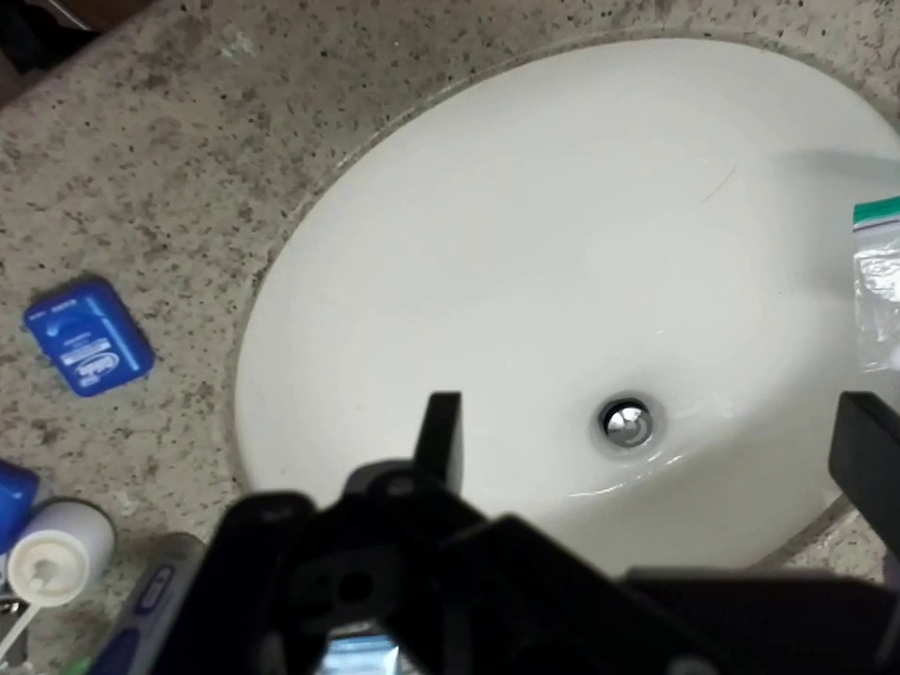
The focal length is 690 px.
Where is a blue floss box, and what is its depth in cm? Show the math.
Pixel: (87, 334)
Endpoints: (59, 291), (119, 384)
Size in pixels = √((119 - 59)² + (384 - 291)²) = 111 px
Physical size ≈ 5.3 cm
Distance = focal length · physical size / size in pixels = 690 · 5.3 / 111 = 32.9 cm
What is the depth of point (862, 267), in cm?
37.9
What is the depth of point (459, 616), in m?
0.096
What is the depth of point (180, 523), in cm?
39.5
